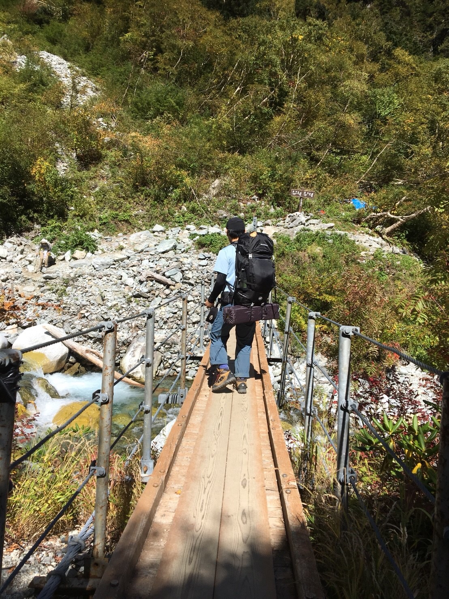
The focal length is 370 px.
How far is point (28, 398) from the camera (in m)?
5.77
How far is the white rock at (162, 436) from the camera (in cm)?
415.6
